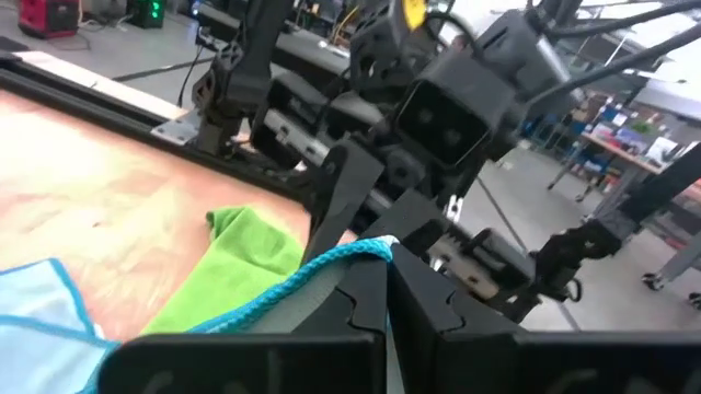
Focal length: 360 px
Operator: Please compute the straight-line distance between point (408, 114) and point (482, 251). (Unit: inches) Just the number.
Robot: 3.5
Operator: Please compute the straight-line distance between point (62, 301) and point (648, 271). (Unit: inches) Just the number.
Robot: 182.1
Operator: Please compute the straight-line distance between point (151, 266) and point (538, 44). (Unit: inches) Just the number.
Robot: 14.4
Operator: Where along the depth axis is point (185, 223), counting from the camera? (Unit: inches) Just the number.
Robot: 16.1
